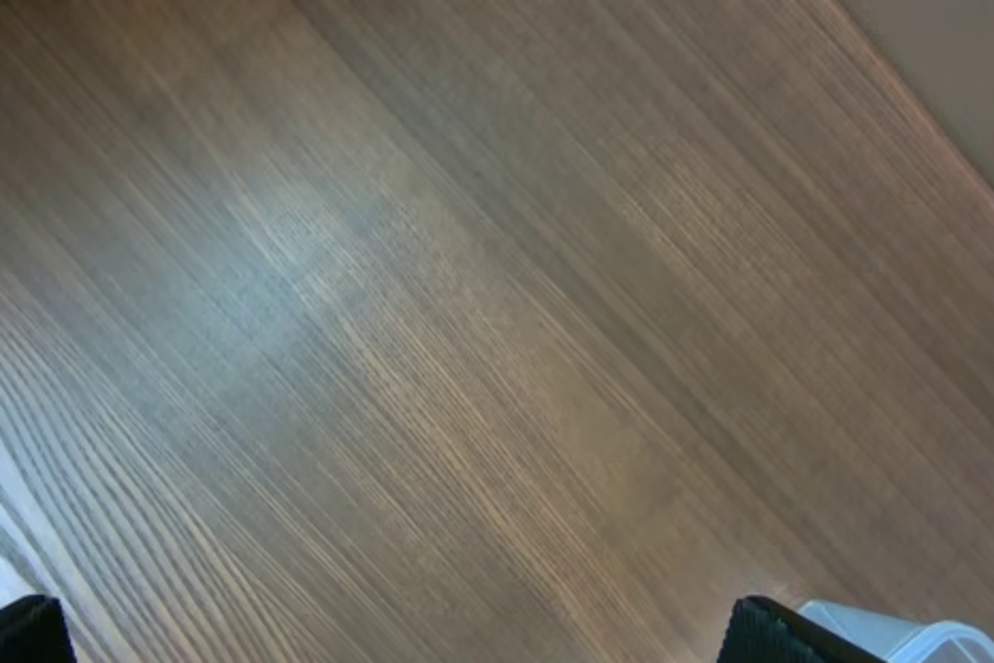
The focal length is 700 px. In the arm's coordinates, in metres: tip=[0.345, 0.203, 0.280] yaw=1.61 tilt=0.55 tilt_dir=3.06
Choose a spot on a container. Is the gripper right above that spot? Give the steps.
Container: at (948, 653)
Where the gripper would land: (364, 494)
Error right in the picture ≈ 0.265 m
Error up in the picture ≈ -0.066 m
Picture right, in the arm's axes = (cos(yaw), sin(yaw)) = (cos(1.61), sin(1.61)) = (-0.039, 0.999)
Picture up, in the arm's axes = (-sin(yaw), cos(yaw)) = (-0.999, -0.039)
Move = error right · picture right + error up · picture up = 0.265 · (-0.039, 0.999) + (-0.066) · (-0.999, -0.039) = (0.056, 0.267) m
New position = tip + move = (0.345, 0.203) + (0.056, 0.267) = (0.401, 0.470) m
Distance to move = √(0.056² + 0.267²) = 0.273 m
Lined up (within 0.02 m)? 0.273 ≥ 0.02, so no
